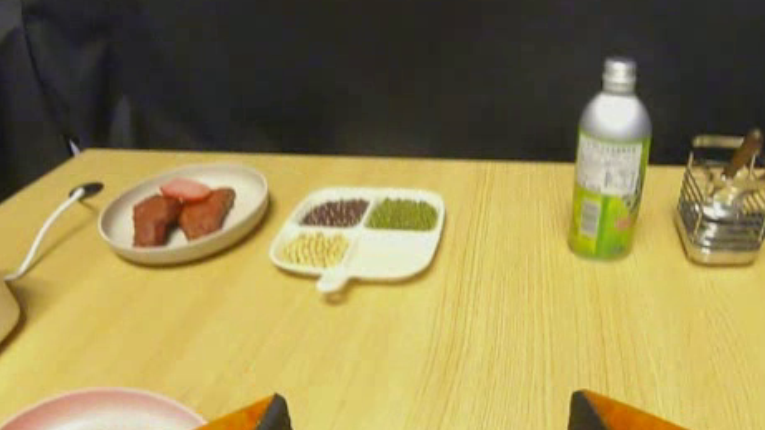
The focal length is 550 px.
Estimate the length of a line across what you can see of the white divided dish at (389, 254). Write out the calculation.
Real span ~ 16.1 cm
Edge pixels: (272, 240), (438, 240)
Span in the image = 438 - 272 = 166 px
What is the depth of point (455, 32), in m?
0.708
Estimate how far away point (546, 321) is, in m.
0.400
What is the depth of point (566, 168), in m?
0.611
